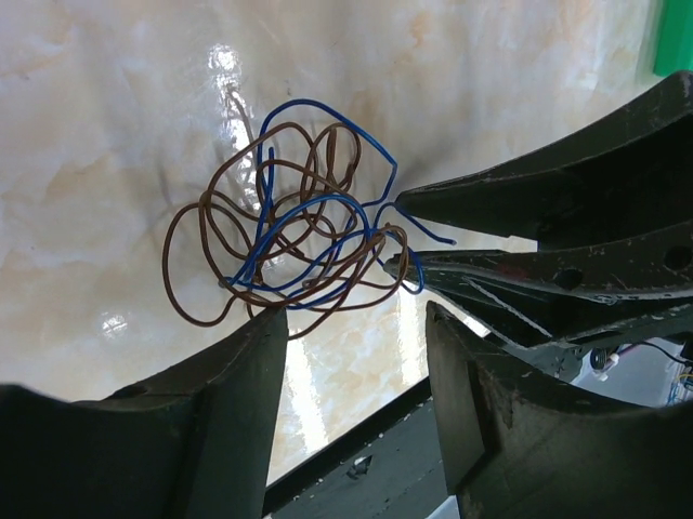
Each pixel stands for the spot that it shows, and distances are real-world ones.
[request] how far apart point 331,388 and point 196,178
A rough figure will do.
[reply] Measured point to point, point 331,388 and point 196,178 are 14 centimeters apart.
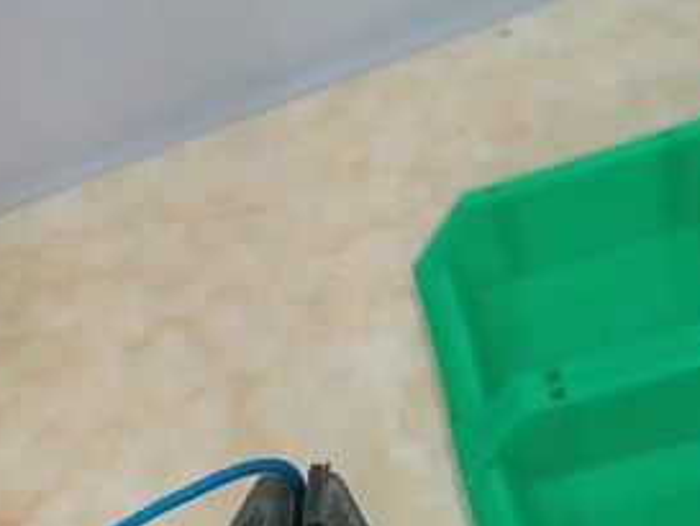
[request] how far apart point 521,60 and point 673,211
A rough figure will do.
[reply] Measured point to point, point 521,60 and point 673,211 are 18 centimeters apart.
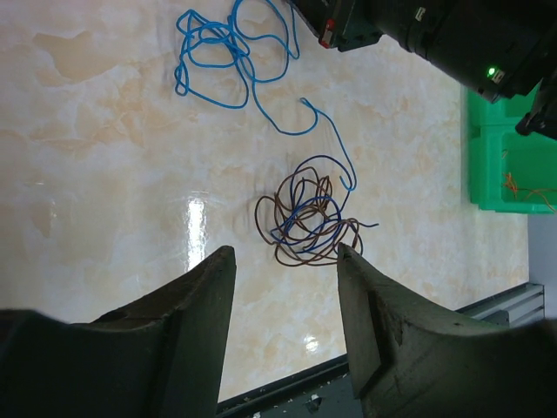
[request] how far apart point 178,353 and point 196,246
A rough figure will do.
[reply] Measured point to point, point 178,353 and point 196,246 are 18 centimeters apart.
